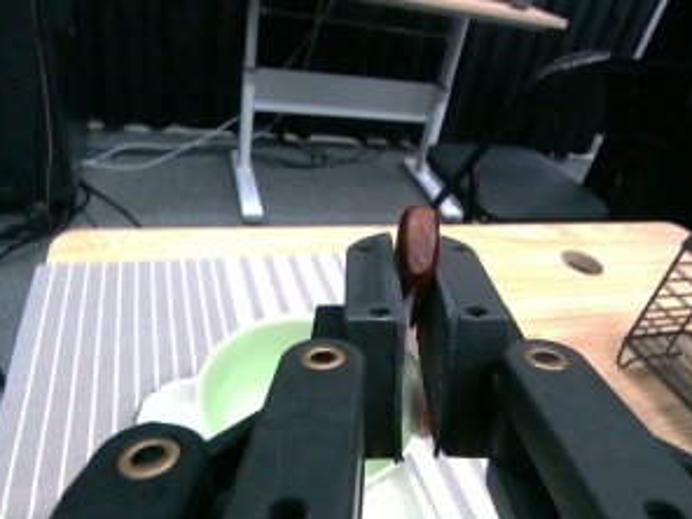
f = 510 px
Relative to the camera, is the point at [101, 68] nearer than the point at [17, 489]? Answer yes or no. no
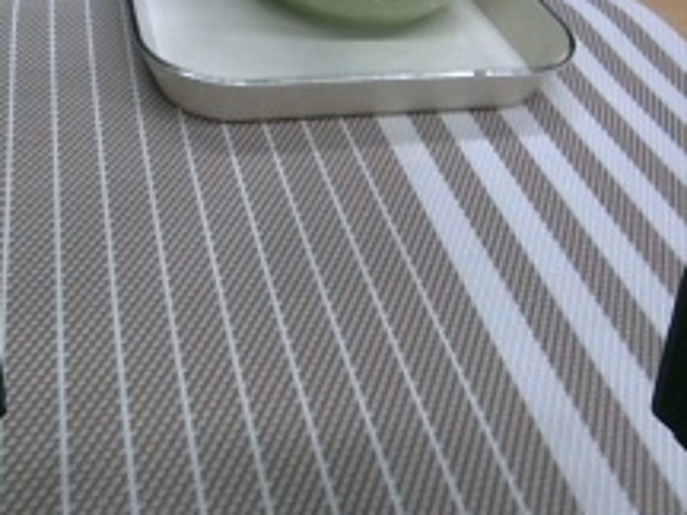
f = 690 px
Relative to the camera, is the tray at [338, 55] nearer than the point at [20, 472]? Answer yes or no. no
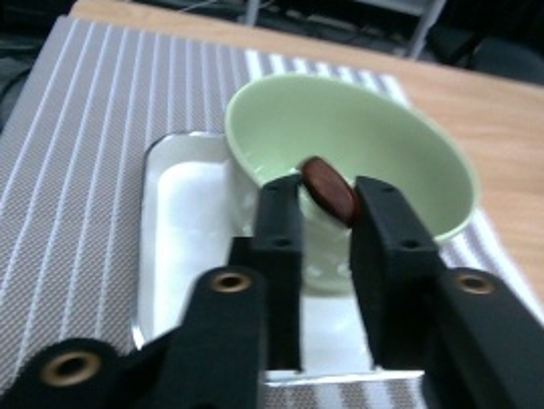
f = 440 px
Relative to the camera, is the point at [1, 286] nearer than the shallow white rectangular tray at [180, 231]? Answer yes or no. yes
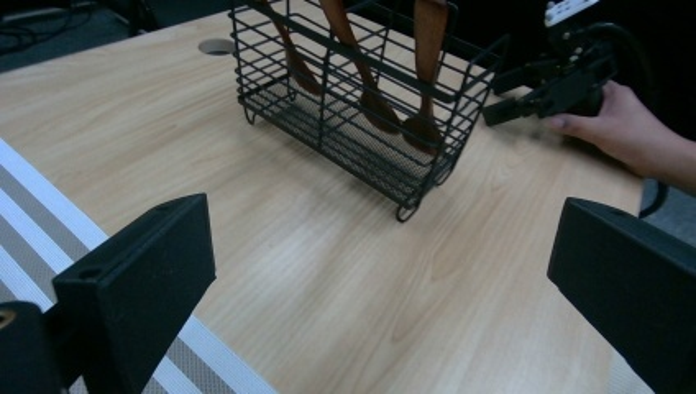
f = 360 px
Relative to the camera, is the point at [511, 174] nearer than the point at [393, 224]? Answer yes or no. no
